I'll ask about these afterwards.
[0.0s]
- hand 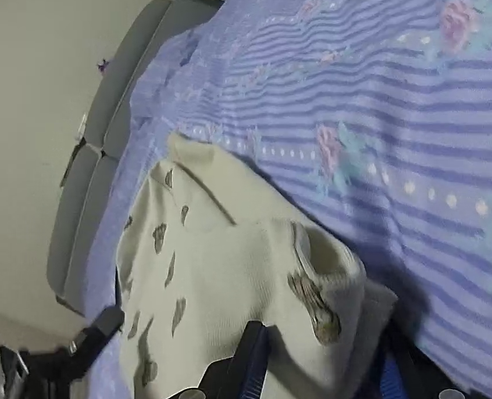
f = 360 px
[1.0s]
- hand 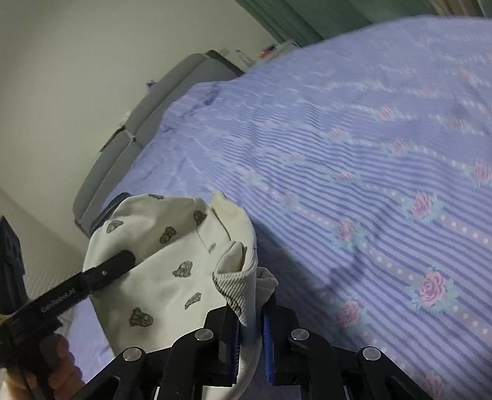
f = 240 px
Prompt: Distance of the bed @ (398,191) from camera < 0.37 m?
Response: Yep.

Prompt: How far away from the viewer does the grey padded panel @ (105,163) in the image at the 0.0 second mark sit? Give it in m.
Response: 1.73

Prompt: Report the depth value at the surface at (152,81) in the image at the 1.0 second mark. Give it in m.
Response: 1.72

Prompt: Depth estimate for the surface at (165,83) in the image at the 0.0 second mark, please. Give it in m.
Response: 1.20

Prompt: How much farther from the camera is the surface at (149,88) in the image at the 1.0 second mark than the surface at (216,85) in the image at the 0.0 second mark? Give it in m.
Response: 1.41

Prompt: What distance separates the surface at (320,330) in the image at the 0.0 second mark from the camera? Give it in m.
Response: 0.09

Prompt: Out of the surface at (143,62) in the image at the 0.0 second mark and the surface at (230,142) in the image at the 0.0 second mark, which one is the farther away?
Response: surface at (143,62) in the image at the 0.0 second mark

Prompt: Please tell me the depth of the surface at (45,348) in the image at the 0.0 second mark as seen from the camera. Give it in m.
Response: 1.92

